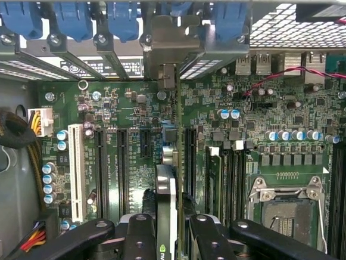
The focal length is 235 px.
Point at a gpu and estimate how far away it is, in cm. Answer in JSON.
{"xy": [166, 190], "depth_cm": 13.1}
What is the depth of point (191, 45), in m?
0.102
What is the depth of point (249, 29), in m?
0.102
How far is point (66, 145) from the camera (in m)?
0.207
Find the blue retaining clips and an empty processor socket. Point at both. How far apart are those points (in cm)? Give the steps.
Blue retaining clips: at (122, 17), depth ≈ 8.9 cm
Empty processor socket: at (286, 214), depth ≈ 22.5 cm
Gap across the image ≈ 18.9 cm
Depth gap = 22.5 - 8.9 = 13.6 cm
Straight-line distance = √(gap across the image² + depth gap²) = √(18.9² + 13.6²) = 23.3 cm
